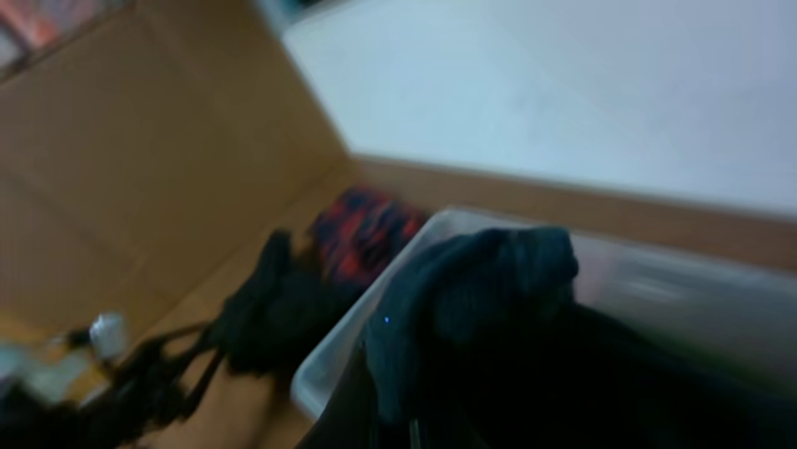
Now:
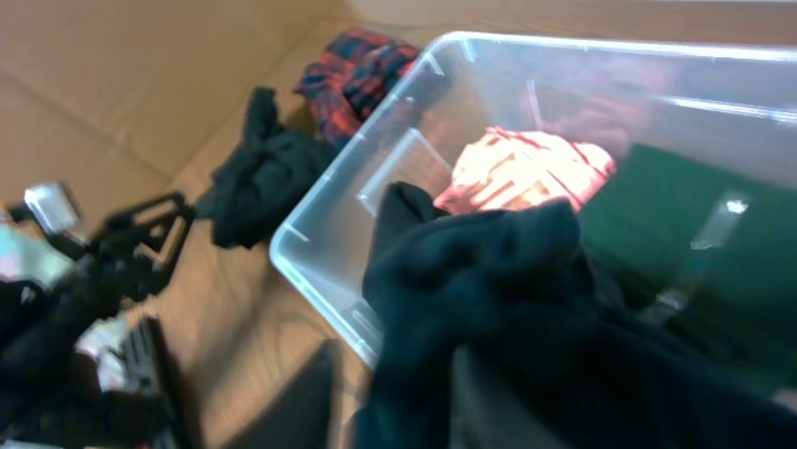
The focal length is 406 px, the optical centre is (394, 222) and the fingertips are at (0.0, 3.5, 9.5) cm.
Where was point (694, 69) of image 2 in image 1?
[622, 265]
